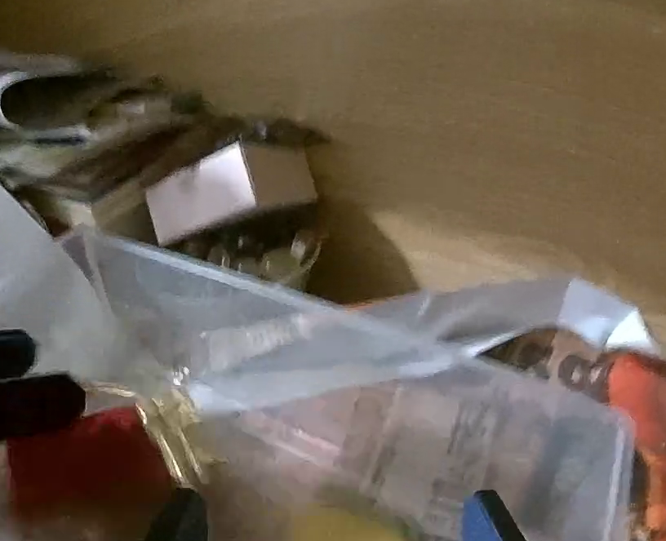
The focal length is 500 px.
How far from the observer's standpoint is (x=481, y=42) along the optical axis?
229mm

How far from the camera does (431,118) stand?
0.26 m

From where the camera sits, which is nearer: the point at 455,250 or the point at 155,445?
the point at 155,445

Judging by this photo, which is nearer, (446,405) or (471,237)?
(446,405)

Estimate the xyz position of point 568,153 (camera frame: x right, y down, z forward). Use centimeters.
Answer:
(11.9, -6.5, 23.5)

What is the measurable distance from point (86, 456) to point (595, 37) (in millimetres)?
298

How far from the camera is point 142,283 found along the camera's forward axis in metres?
0.25

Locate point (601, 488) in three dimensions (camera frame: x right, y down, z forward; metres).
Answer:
(0.081, 0.061, 0.124)

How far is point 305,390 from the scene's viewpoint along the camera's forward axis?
0.24 metres

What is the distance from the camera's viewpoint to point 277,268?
0.879ft

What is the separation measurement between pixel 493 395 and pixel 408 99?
168 mm

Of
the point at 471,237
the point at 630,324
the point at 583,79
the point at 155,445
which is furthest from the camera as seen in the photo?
the point at 471,237

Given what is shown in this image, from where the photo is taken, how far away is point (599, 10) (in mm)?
193

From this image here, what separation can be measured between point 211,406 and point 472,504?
0.523 ft

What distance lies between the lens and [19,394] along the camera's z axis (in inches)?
4.89

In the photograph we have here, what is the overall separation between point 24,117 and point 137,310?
131mm

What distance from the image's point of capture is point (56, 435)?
184 millimetres
